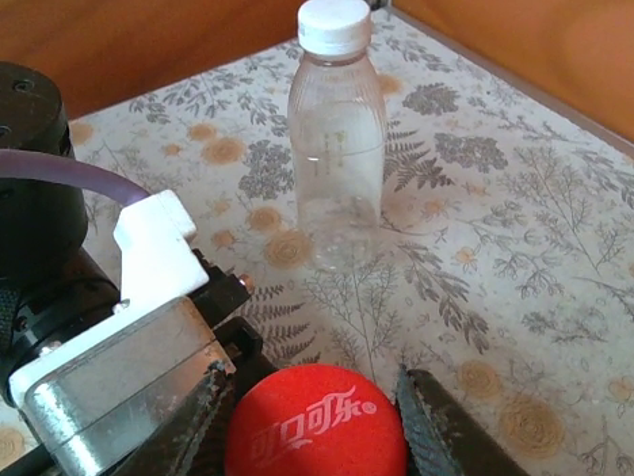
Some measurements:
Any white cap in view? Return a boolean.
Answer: True
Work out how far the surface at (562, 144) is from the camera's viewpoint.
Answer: From where the picture was taken, the surface at (562, 144) is about 50.5 centimeters away.
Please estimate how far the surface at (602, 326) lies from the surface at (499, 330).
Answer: The estimated distance from the surface at (499, 330) to the surface at (602, 326) is 7.2 centimeters.
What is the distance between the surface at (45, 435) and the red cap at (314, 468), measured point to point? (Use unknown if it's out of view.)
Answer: A straight line from the surface at (45, 435) to the red cap at (314, 468) would be 6.9 centimeters long.
